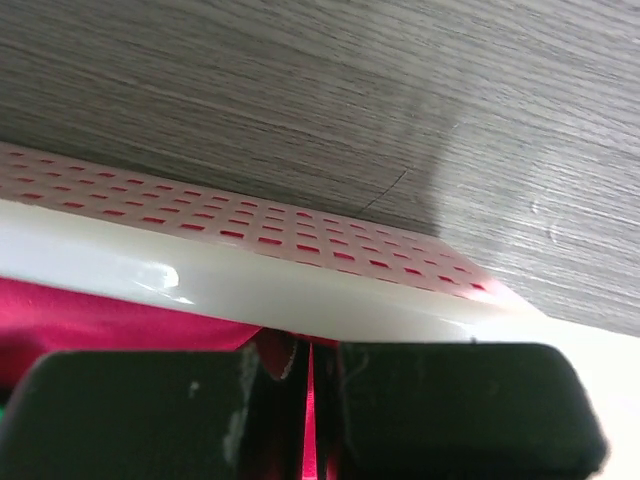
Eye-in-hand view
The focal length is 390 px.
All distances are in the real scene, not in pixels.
[INFO] direct distance pixel 221,145–pixel 239,57: 34 mm.
[INFO] pixel 221,145 distance from viewpoint: 155 mm.
[INFO] pixel 595,316–pixel 600,111 distance: 113 mm.
[INFO] pixel 595,316 observed depth: 206 mm.
[INFO] depth reading for pixel 496,121: 151 mm.
